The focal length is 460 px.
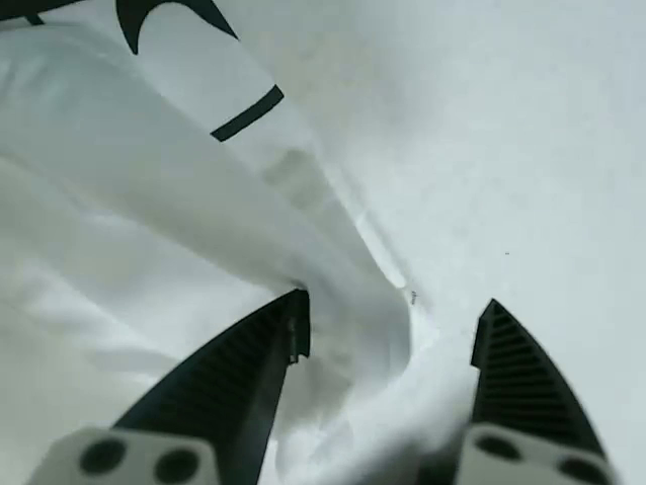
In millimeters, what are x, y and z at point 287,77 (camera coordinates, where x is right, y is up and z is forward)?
(-12, 56, 155)

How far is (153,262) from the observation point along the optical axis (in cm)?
15.9

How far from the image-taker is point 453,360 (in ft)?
0.634

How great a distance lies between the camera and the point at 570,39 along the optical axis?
0.172 metres

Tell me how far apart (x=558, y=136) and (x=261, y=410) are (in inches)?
6.10

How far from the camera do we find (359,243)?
0.566 feet

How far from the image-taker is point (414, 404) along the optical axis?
0.195 metres

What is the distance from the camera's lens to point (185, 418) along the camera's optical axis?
0.084m

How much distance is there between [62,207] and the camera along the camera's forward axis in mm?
148

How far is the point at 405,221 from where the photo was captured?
6.88 inches

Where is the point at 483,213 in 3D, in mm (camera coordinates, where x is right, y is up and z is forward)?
(64, 12, 180)

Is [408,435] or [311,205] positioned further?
[408,435]

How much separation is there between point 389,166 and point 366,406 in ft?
0.326

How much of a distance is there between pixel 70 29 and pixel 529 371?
0.152 m

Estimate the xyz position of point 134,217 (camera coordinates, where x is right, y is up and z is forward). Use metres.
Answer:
(-0.061, 0.008, 0.150)

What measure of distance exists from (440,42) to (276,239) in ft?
0.300

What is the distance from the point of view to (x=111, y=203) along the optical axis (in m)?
0.147

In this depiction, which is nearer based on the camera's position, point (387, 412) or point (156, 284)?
point (156, 284)

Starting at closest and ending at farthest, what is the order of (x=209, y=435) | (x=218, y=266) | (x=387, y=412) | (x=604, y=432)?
1. (x=209, y=435)
2. (x=218, y=266)
3. (x=387, y=412)
4. (x=604, y=432)

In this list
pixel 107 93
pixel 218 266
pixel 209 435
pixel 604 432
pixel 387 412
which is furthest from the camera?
pixel 604 432

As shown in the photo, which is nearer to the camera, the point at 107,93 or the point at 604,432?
the point at 107,93

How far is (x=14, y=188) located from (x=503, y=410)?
0.494 feet

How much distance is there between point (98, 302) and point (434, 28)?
0.151 metres
